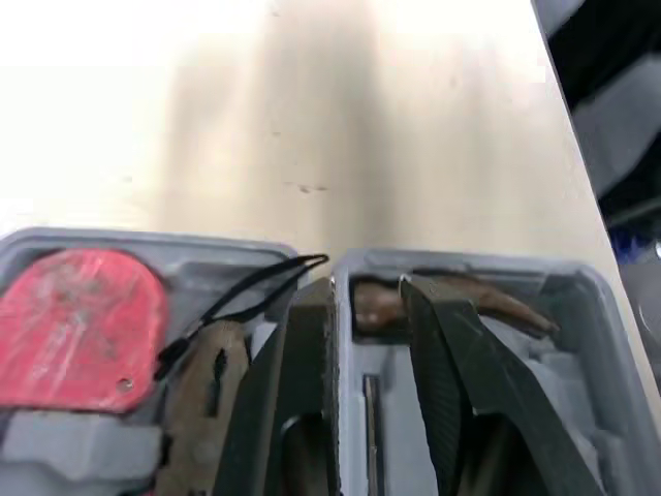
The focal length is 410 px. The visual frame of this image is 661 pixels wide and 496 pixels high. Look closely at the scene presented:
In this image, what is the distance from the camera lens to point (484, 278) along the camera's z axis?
173mm

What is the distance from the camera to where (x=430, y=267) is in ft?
0.56

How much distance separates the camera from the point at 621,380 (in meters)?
0.15

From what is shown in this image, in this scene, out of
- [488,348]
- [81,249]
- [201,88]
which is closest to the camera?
[488,348]

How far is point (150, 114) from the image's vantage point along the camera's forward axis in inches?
8.14

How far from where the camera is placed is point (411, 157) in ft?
0.72

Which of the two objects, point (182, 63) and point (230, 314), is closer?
point (230, 314)

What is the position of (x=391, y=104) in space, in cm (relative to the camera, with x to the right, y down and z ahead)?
(3.4, -8.6, 23.4)

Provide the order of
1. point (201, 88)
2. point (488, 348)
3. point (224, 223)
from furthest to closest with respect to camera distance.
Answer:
point (201, 88), point (224, 223), point (488, 348)

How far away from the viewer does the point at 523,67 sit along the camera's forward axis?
266 millimetres

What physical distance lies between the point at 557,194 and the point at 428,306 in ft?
0.58

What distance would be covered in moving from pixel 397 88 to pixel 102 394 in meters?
0.21

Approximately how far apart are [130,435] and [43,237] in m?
0.09

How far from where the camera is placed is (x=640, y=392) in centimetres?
15.2

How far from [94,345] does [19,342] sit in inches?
0.98

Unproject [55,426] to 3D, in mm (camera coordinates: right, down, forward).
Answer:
(-91, 56, 130)

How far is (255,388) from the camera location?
6.4 cm

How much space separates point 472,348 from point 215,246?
123 millimetres

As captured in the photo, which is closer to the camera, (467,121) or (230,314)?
(230,314)

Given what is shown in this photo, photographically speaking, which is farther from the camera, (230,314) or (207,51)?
(207,51)

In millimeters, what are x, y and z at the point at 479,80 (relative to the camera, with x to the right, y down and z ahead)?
(93, -110, 255)

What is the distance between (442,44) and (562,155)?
0.11m

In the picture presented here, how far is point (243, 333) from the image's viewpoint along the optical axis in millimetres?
151
